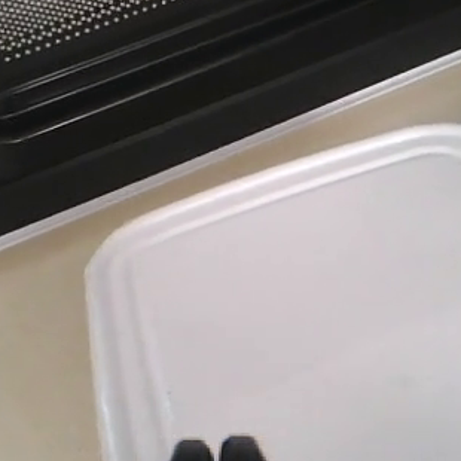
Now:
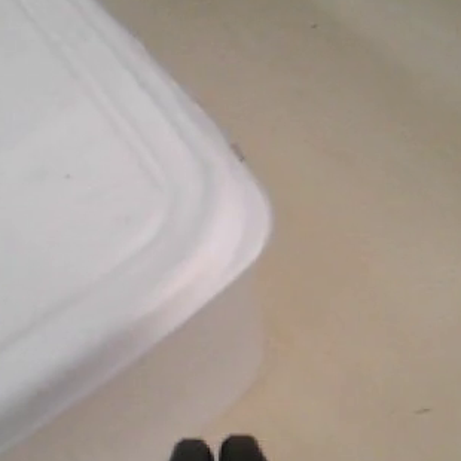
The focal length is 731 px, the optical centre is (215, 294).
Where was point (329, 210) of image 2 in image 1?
out of view
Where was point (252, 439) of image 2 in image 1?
on the gripper
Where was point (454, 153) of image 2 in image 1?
out of view
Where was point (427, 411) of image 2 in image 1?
out of view
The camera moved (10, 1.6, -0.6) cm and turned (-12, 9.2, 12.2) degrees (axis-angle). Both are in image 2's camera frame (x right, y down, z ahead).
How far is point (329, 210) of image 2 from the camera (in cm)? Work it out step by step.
In image 1: out of view, so can't triangulate
Depth by eye ~ 20.4 cm
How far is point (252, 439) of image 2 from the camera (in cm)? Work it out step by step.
In image 1: it moves with the camera, so can't triangulate
Depth by eye ~ 11.6 cm
